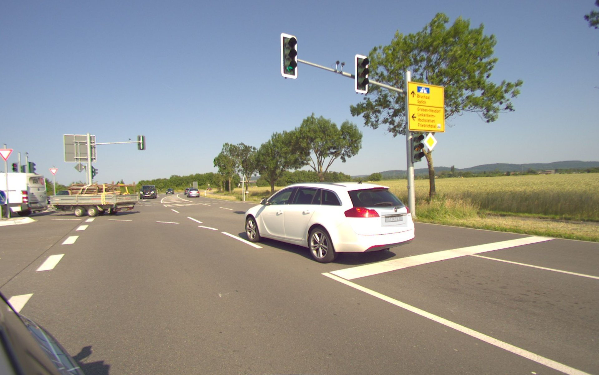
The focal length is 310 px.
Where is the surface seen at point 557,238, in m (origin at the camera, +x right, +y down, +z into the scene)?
(6.79, 1.31, 8.04)

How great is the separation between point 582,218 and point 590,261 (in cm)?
1087

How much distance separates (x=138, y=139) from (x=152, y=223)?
19.3 m

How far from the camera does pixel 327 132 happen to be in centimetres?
3483

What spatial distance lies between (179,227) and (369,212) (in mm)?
8468

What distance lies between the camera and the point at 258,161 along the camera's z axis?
50439mm

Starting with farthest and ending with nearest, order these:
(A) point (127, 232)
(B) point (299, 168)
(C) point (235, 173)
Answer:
(C) point (235, 173)
(B) point (299, 168)
(A) point (127, 232)

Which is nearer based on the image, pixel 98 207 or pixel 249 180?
pixel 98 207

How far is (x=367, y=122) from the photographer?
24616 mm

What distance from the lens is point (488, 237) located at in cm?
826

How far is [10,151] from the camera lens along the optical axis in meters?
14.0

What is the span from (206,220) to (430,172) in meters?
16.2

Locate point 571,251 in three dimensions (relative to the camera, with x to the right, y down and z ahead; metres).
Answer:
(5.72, 1.31, 6.44)

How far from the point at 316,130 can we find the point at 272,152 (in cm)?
1312

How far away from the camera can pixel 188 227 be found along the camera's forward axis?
1122 centimetres

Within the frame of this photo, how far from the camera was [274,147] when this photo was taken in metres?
43.5

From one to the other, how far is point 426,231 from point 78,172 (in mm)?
30165

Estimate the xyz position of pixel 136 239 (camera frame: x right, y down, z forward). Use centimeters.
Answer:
(-450, 146, 886)

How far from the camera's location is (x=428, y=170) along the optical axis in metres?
22.2

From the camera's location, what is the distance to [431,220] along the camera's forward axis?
5235 millimetres

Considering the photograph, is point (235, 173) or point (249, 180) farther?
point (235, 173)

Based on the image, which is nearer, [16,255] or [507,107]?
[16,255]

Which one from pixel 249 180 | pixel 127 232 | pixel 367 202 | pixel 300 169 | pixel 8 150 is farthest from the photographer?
pixel 249 180
